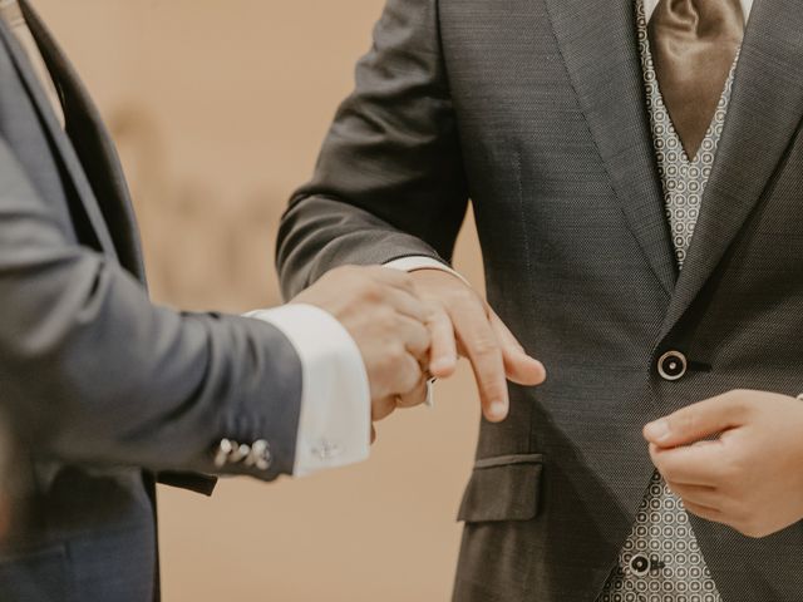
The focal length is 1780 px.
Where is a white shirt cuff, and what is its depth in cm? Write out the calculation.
Location: (326, 388)
Edge pixels: (308, 305), (343, 464)
Size in the image = √((343 − 308)² + (464 − 305)²) = 163 px
Actual size ≈ 9.8 cm
Depth = focal length × actual size / size in the image = 1780 × 9.8 / 163 = 107.0 cm
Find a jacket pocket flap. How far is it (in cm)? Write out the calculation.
Location: (503, 489)
Edge pixels: (458, 516), (542, 465)
Size in the image = √((542 − 458)² + (516 − 465)²) = 98 px
Actual size ≈ 7.5 cm
Depth = focal length × actual size / size in the image = 1780 × 7.5 / 98 = 136.2 cm
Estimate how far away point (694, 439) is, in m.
1.162
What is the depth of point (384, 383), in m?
1.126
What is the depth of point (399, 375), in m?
1.138
